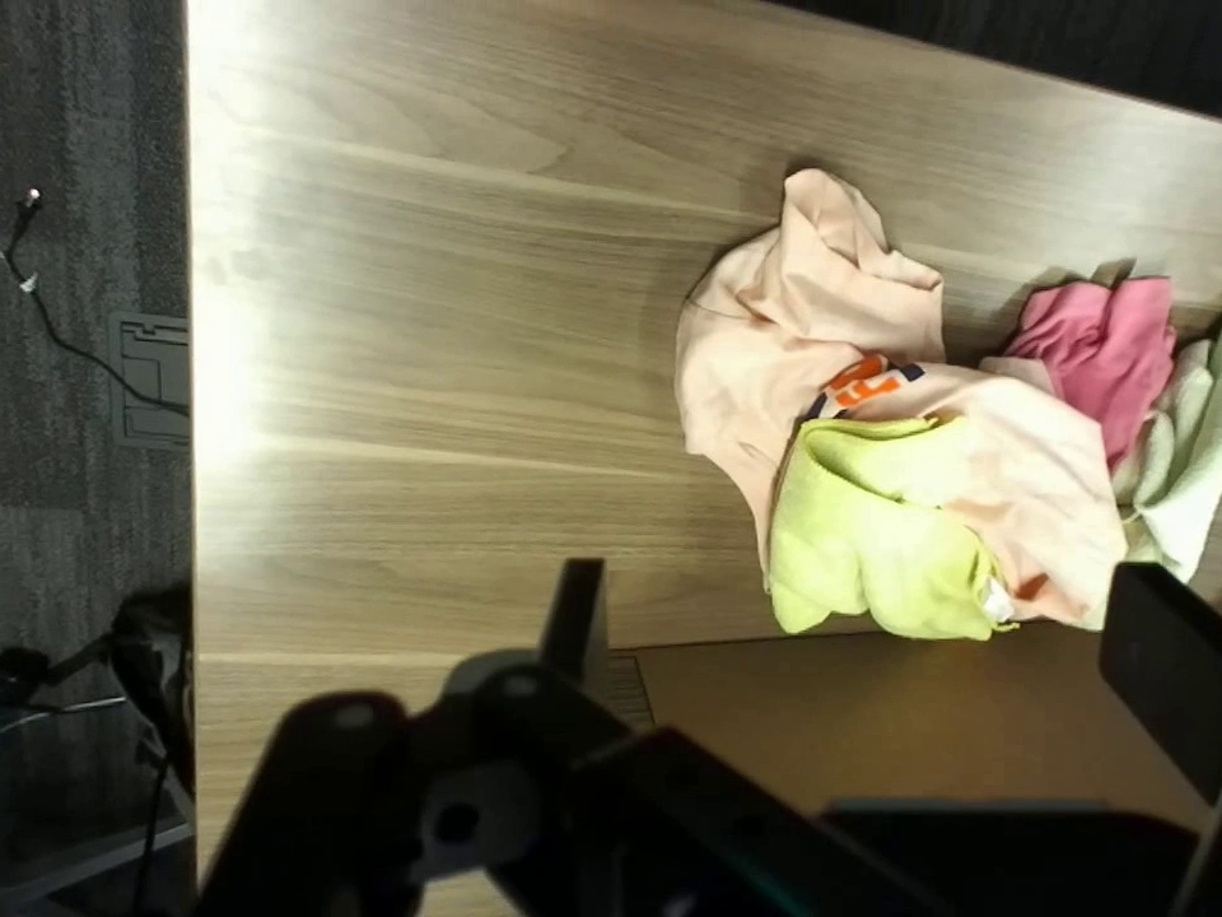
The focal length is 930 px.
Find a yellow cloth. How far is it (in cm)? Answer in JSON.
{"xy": [873, 552], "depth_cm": 60.2}
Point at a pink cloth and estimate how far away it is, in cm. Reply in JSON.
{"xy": [1094, 329], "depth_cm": 61.9}
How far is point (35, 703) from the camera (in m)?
1.457
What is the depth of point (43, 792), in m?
1.552
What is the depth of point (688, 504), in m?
0.630
